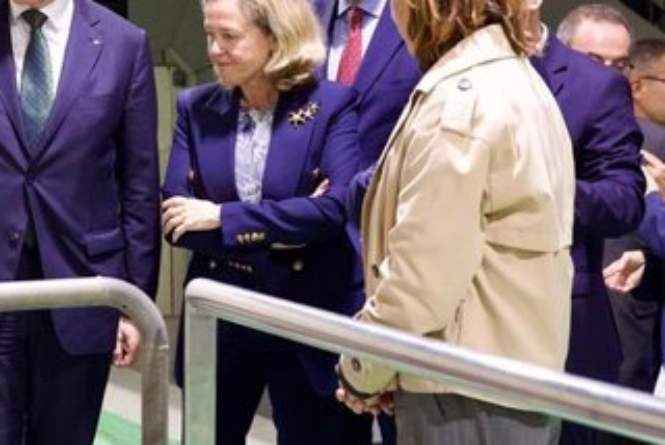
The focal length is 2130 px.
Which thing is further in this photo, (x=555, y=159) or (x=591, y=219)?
(x=591, y=219)

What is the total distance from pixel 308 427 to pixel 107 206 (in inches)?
24.1

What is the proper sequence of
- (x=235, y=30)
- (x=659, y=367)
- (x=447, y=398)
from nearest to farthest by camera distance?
(x=447, y=398)
(x=235, y=30)
(x=659, y=367)

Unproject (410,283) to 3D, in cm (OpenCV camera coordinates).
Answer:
(11, 9, 313)

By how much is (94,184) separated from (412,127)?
1.22 m

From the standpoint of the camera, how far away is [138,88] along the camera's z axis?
4307 mm

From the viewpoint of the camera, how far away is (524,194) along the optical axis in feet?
10.4

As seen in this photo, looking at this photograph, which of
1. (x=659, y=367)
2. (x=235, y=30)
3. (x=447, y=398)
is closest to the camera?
(x=447, y=398)

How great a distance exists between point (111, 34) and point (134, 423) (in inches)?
118

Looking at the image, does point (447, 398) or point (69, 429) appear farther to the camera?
point (69, 429)

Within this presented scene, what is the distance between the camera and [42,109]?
4.24 meters

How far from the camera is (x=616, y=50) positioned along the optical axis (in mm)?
4983

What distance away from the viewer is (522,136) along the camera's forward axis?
3188 millimetres

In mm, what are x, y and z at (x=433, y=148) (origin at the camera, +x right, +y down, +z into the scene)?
(148, -108, 3141)

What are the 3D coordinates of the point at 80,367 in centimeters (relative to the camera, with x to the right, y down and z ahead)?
(-50, 29, 421)

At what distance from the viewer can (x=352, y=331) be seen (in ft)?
8.77

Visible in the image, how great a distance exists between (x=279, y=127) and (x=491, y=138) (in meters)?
1.10

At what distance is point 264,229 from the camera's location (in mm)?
4073

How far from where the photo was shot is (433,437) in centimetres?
286

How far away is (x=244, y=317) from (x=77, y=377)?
4.30ft

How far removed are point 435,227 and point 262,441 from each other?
141 inches

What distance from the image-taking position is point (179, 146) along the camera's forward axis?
429 cm
